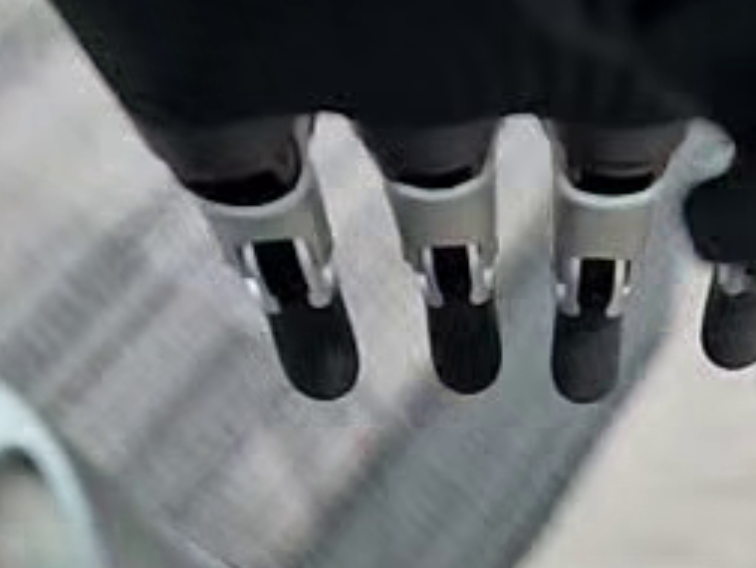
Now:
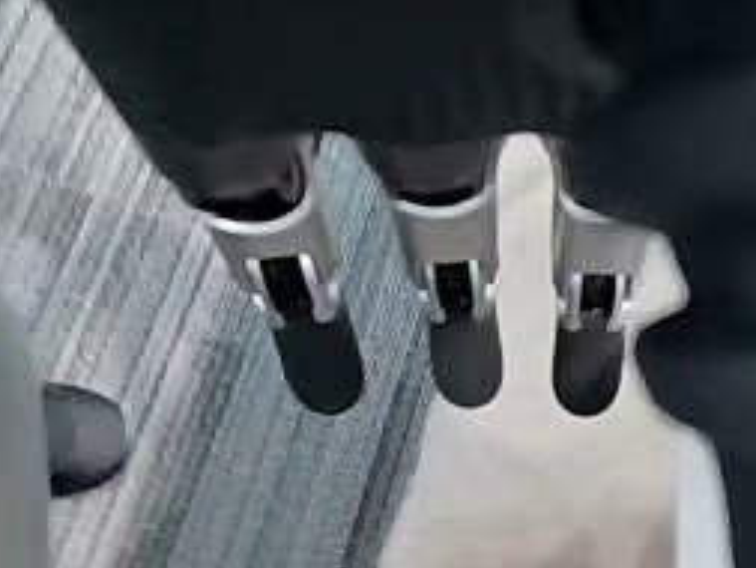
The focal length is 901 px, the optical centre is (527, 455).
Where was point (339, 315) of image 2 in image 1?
on the gripper
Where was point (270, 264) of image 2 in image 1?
on the gripper
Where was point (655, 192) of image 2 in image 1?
on the gripper
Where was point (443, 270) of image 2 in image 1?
on the gripper
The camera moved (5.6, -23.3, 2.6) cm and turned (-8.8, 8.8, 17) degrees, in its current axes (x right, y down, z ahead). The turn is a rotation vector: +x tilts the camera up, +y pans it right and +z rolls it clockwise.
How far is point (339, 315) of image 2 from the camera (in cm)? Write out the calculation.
Match in image 1: it moves with the camera, so can't triangulate
Estimated depth: about 15.5 cm
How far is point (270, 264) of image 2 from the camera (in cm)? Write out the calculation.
Match in image 1: it moves with the camera, so can't triangulate
Estimated depth: about 13.4 cm
